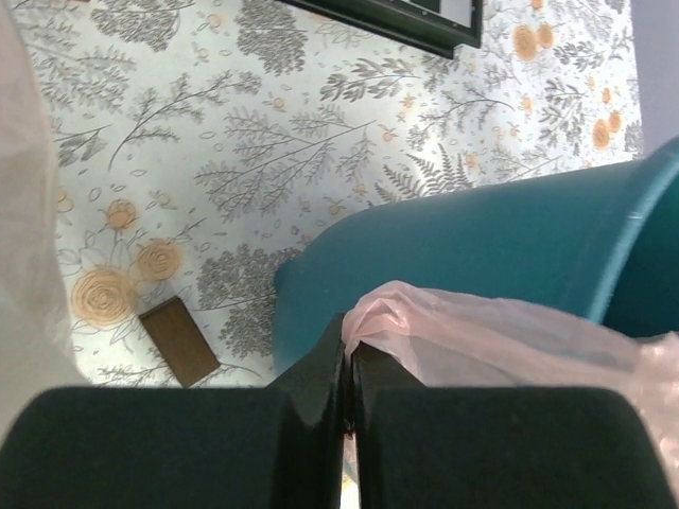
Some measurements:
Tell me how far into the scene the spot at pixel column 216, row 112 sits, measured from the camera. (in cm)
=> About 34.0 cm
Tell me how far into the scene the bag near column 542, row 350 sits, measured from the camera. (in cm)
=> About 12.5 cm
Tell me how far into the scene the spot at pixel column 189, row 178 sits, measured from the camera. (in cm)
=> About 33.2 cm
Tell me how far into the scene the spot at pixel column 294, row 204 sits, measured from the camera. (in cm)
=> About 37.5 cm
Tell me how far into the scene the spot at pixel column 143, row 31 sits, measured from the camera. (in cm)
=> About 31.3 cm
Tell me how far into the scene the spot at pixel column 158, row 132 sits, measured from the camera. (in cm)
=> About 32.0 cm
